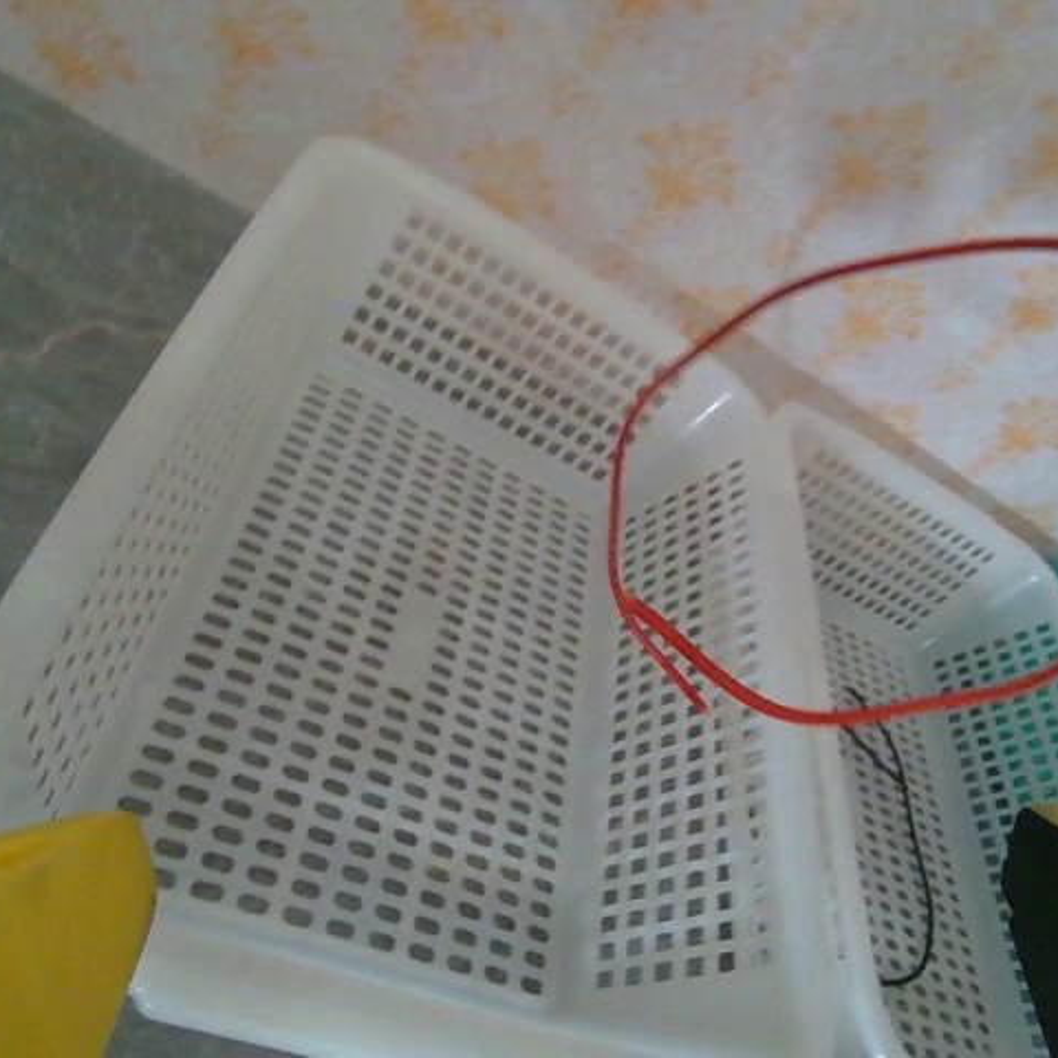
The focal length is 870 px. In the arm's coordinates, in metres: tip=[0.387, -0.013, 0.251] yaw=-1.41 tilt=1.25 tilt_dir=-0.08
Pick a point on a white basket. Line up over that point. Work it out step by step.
White basket: at (305, 629)
Spot straight below the gripper: (194, 1052)
Gap right in the picture ≈ 0.025 m
Gap up in the picture ≈ 0.166 m
Picture right, in the arm's axes = (cos(yaw), sin(yaw)) = (cos(-1.41), sin(-1.41)) = (0.160, -0.987)
Picture up, in the arm's axes = (-sin(yaw), cos(yaw)) = (0.987, 0.160)
Move = gap right × picture right + gap up × picture up = 0.025 × (0.160, -0.987) + 0.166 × (0.987, 0.160) = (0.168, 0.002) m
Goal = tip + move = (0.387, -0.013) + (0.168, 0.002) = (0.555, -0.011) m
Length of the move = √(0.168² + 0.002²) = 0.168 m
Lined up before the move (within 0.02 m)? 0.168 ≥ 0.02, so no
